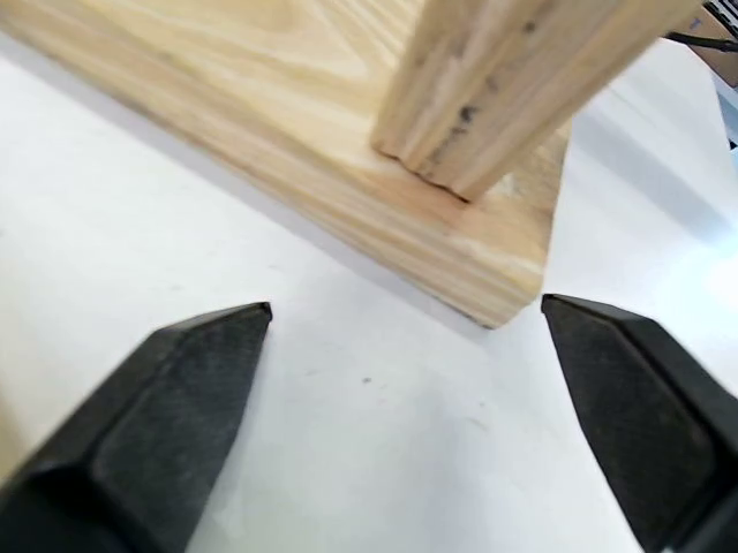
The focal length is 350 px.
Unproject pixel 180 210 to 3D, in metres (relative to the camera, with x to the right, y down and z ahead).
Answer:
(-0.065, -0.026, 0.109)

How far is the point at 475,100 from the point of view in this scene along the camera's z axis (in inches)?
3.68

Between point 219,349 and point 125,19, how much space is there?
106 mm

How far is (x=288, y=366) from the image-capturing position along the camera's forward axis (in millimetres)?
100

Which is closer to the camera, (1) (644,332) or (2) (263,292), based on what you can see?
(1) (644,332)

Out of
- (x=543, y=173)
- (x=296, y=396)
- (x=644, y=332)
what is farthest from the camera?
(x=543, y=173)

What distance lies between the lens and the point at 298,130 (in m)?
0.106

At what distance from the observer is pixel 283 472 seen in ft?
0.286

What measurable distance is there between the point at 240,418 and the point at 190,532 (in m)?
0.022

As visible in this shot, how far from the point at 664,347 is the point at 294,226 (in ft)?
0.351

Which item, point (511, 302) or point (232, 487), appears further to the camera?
point (511, 302)

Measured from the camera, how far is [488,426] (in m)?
0.116

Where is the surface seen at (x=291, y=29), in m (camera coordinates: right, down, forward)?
(-0.035, -0.095, 0.125)

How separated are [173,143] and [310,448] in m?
0.109

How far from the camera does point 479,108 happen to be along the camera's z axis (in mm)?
95

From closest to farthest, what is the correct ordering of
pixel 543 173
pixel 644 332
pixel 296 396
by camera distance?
pixel 644 332, pixel 296 396, pixel 543 173

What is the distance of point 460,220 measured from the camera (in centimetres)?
11.5

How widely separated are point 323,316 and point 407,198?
0.046 meters

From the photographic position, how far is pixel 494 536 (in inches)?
3.89

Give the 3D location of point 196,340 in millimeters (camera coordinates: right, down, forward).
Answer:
(-37, 9, 67)

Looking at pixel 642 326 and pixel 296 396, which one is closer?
pixel 642 326

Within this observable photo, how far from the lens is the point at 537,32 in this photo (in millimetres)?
80

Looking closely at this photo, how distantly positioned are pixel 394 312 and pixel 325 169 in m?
0.052
